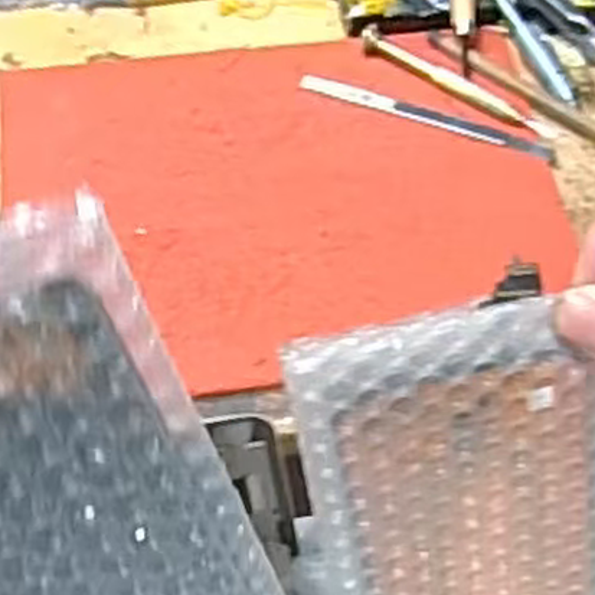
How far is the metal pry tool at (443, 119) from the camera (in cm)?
51.4
